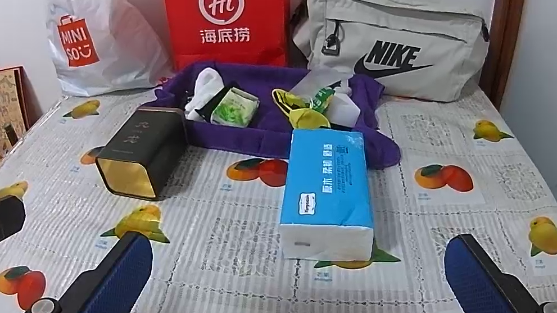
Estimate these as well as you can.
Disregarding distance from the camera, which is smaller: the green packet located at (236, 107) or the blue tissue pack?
The green packet.
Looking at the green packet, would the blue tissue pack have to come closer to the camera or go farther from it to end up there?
Farther.
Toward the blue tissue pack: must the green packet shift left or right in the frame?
Right.
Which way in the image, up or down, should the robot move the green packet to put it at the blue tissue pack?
Down.
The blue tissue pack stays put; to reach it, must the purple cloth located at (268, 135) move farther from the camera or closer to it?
Closer.
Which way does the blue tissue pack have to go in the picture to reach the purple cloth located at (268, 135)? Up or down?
Up.
